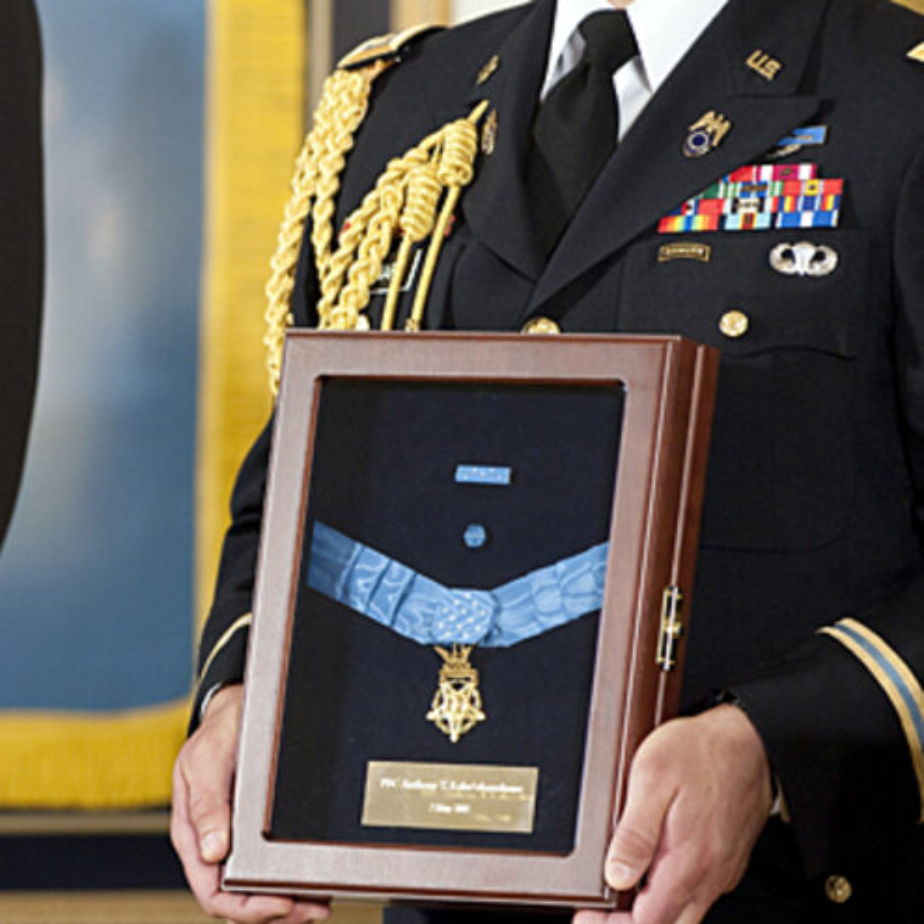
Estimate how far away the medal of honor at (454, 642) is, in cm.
445.5
